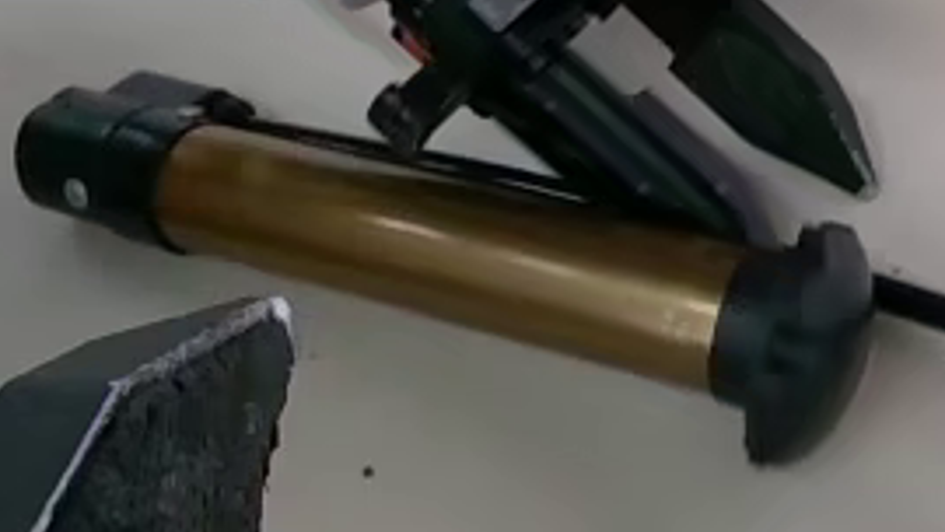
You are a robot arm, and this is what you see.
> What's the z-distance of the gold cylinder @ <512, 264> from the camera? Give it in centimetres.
Close to 26.1 cm.
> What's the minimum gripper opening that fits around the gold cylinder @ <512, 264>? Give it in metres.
0.026 m, roughly.
